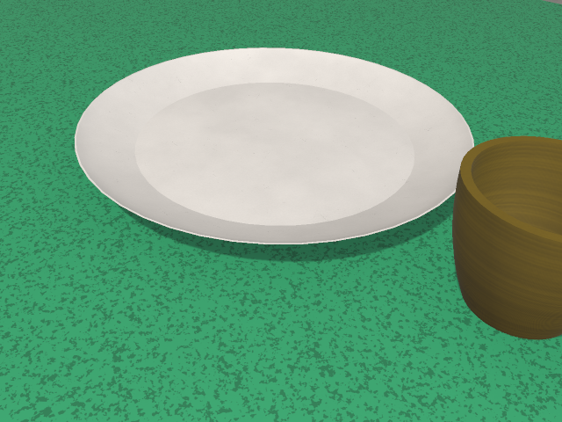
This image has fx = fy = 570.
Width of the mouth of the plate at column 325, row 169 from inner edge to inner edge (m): 0.247
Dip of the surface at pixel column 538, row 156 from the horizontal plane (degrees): 88
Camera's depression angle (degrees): 37
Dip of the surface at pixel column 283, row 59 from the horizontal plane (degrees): 26
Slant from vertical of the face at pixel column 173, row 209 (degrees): 68
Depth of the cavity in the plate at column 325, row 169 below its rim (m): 0.015
